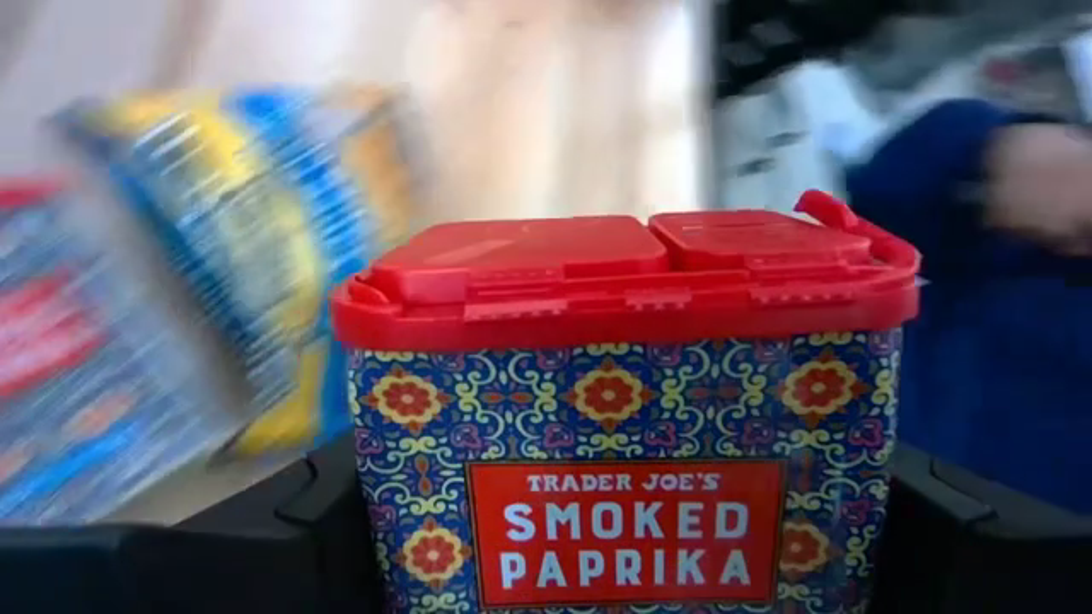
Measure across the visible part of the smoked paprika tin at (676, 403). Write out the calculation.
Physical size ≈ 5.9 cm
Edges: (352, 405), (895, 402)
Size in the image = √((895 − 352)² + (405 − 402)²) = 543 px
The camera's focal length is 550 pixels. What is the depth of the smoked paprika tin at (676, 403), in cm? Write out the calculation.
Depth = focal length × physical size ÷ size in the image = 550 × 5.9 ÷ 543 = 6.0 cm
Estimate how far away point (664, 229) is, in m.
0.076
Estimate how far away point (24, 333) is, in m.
0.127
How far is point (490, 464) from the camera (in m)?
0.060
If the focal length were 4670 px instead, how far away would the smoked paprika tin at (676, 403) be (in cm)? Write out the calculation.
Depth = focal length × physical size ÷ size in the image = 4670 × 5.9 ÷ 543 = 50.7 cm
